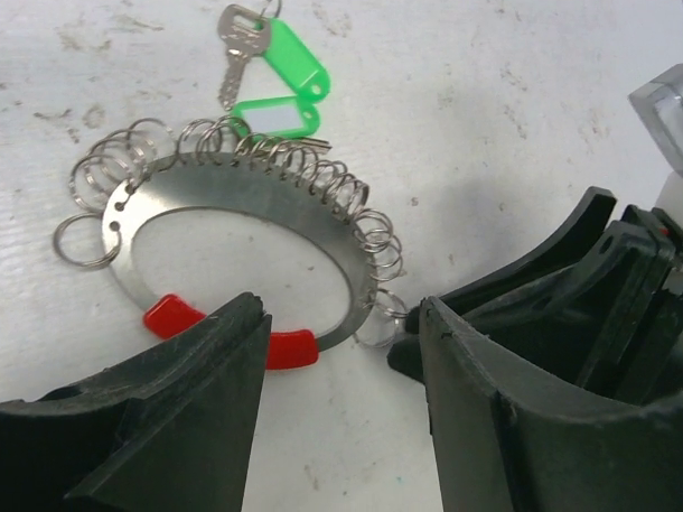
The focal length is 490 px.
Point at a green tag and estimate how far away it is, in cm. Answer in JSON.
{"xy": [288, 55], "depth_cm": 24.7}
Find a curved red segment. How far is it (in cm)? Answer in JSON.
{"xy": [291, 348], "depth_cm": 22.7}
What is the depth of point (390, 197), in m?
0.277
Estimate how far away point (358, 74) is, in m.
0.275
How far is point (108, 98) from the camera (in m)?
0.199
